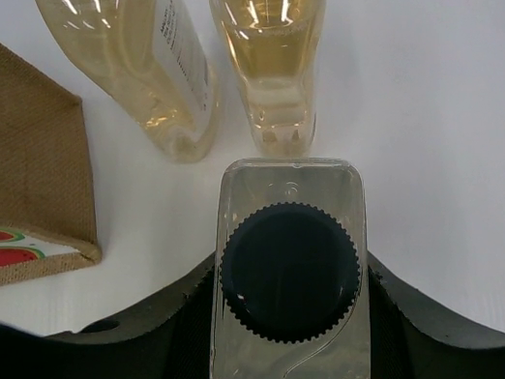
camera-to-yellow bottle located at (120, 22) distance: 16cm.
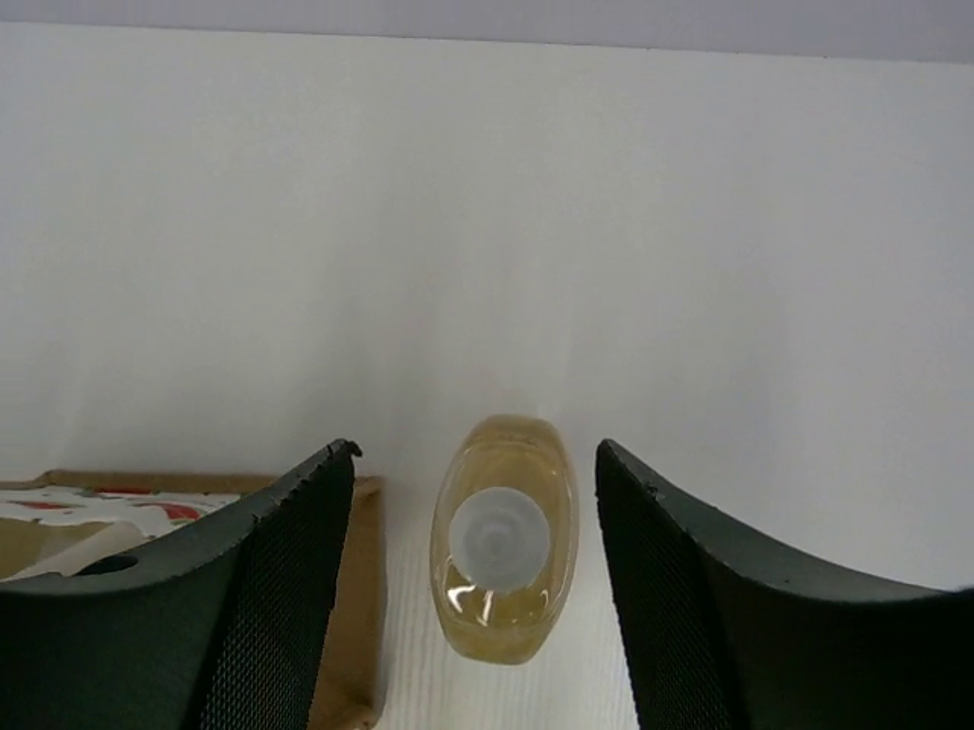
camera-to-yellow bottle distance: 17cm.
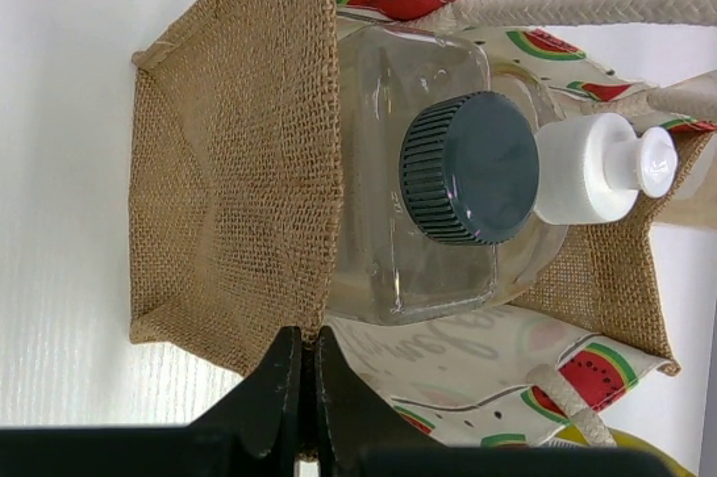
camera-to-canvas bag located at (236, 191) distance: 16cm.
